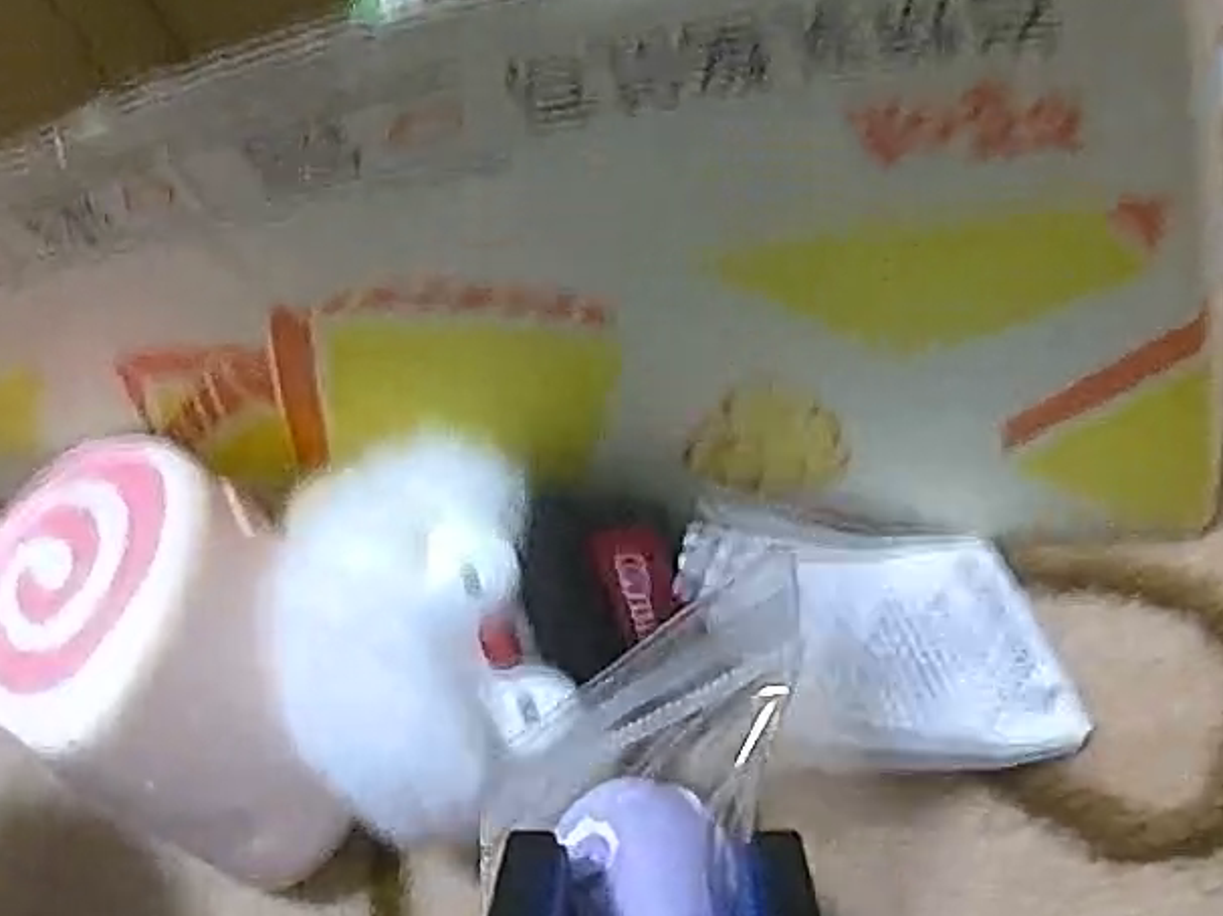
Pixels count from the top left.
Question: Length of the white fluffy plush located at [402, 547] in centimetres? A rough figure will do.
Answer: 6 centimetres

Question: I need to know which is nearer the camera, the cardboard box located at [860, 210] or the pink swirl roll plush located at [99, 628].
Answer: The cardboard box

Question: Work out how far the white fluffy plush located at [402, 547] is from the camera's viewpoint. Measure in centimetres. A rough figure will do.
Answer: 17 centimetres

Question: In three-dimensional space, how far apart are the cardboard box located at [860, 210] and the white fluffy plush located at [402, 547] in centimetres? A rough figure will do.
Answer: 8 centimetres

